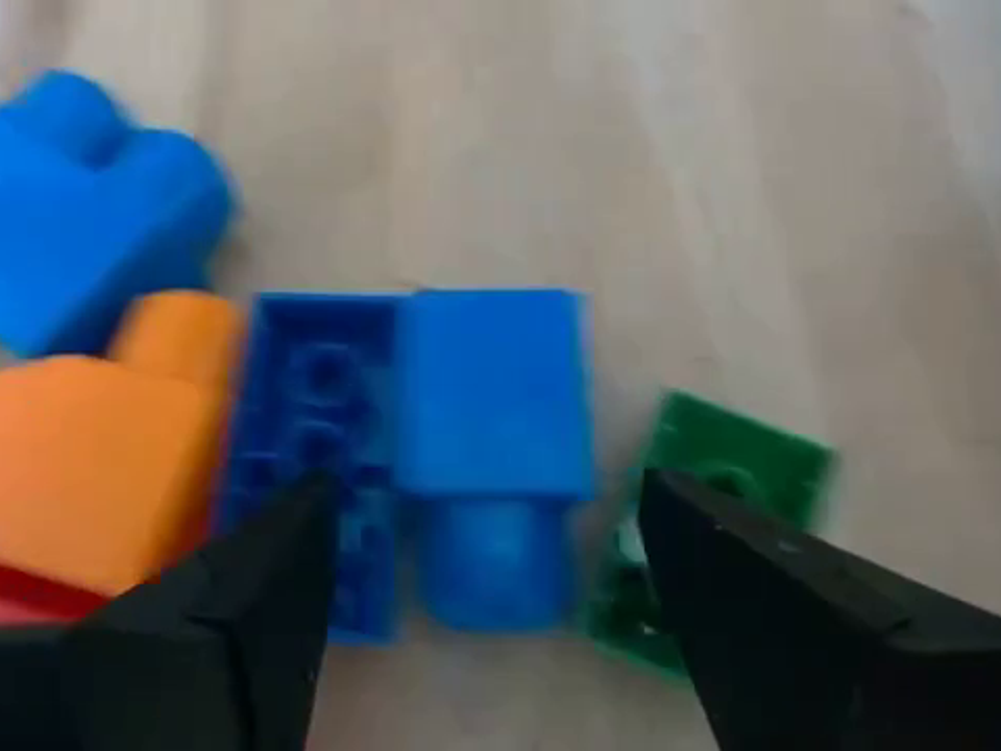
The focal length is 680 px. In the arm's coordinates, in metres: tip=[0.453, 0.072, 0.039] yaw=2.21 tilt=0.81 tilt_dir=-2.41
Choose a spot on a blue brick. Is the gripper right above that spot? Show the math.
Blue brick: pixel (480, 447)
Spot straight below the gripper: (496, 492)
Error right in the image ≈ -0.003 m
Error up in the image ≈ 0.008 m
Image right, in the arm's axes = (cos(yaw), sin(yaw)) = (cos(2.21), sin(2.21)) = (-0.597, 0.803)
Image up, in the arm's axes = (-sin(yaw), cos(yaw)) = (-0.803, -0.597)
Move = error right · image right + error up · image up = -0.003 · (-0.597, 0.803) + 0.008 · (-0.803, -0.597) = (-0.005, -0.007) m
Target = tip + move = (0.453, 0.072) + (-0.005, -0.007) = (0.448, 0.065) m
Distance to move = √((-0.005)² + (-0.007)²) = 0.009 m
Lined up (within 0.02 m)? 0.009 < 0.02, so yes
